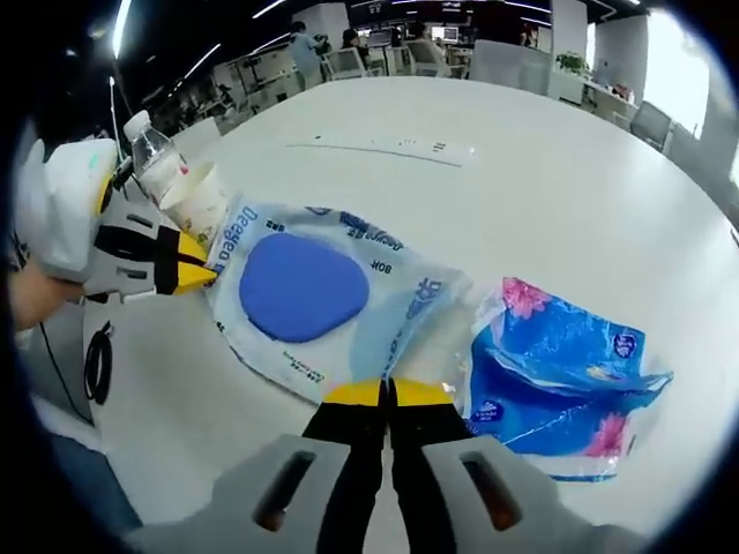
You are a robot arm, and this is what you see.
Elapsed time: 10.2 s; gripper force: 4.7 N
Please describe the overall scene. A large white table stands in an office-like room, with a few packages, a cup and a bottle on it. Two grippers with yellow-tipped fingers are in view, one at the bottom and one at the left. People, chairs and desks can be seen in the background.
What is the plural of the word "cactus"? Cacti or cactuses
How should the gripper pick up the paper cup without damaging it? Grip it gently around the sides with light pressure so it doesn't get crushed, and keep it upright in case there is something inside.
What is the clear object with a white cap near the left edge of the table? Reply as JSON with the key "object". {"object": "bottle"}
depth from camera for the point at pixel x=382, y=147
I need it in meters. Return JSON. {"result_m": 0.29}
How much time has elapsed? The elapsed time is 10.2 s.
